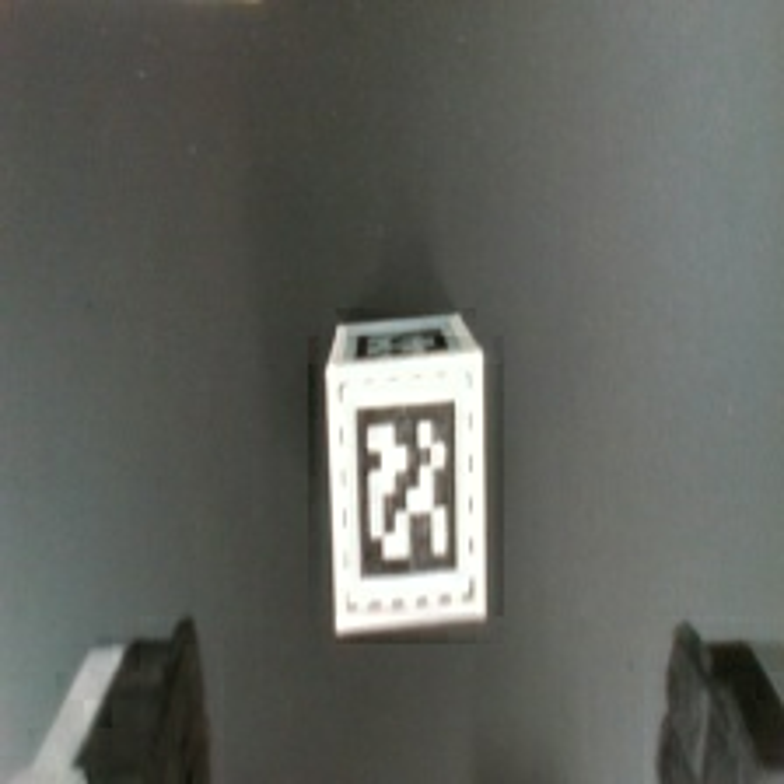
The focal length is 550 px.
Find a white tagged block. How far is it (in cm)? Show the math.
Location: (407, 397)
Edges: (330, 477), (480, 473)
Size in pixels = sqrt((480 - 330)^2 + (477 - 473)^2) = 150 px
True size ≈ 3.0 cm
Distance from the camera = focal length * true size / size in pixels = 550 * 3.0 / 150 = 11.0 cm
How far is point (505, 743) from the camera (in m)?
0.15
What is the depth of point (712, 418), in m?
0.14
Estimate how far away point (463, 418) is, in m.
0.11
